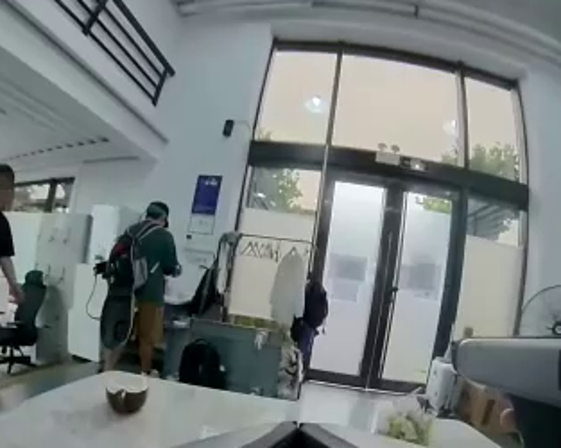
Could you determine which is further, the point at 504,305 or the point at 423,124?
the point at 423,124

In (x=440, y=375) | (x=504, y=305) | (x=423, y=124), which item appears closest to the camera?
(x=440, y=375)

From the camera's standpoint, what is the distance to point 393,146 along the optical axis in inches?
127.25

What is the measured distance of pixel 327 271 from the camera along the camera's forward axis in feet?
9.735

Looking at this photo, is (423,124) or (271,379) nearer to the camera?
(271,379)

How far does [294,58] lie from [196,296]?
3.473 m

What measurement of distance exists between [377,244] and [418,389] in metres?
1.782

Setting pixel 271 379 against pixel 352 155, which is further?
pixel 352 155

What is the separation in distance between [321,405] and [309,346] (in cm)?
65.5

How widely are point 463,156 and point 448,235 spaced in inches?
41.90

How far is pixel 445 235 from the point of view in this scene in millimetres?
2901

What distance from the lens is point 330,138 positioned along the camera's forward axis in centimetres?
333.8

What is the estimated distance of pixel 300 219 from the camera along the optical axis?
317.7 centimetres

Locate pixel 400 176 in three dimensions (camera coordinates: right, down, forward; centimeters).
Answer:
(140.9, -60.7, 311.5)

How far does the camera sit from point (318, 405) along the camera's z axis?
2086 mm

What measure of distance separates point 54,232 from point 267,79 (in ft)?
10.879

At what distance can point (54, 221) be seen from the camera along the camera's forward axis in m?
2.839

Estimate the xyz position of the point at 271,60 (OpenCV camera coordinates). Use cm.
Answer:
(-14.2, -234.4, 375.8)

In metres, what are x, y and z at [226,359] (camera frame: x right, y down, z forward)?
(-0.497, 1.181, 2.173)

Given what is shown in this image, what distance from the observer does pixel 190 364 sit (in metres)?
1.999

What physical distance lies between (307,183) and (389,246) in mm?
1211

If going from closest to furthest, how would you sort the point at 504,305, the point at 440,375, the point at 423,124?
the point at 440,375 < the point at 504,305 < the point at 423,124

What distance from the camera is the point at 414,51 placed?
351.5cm
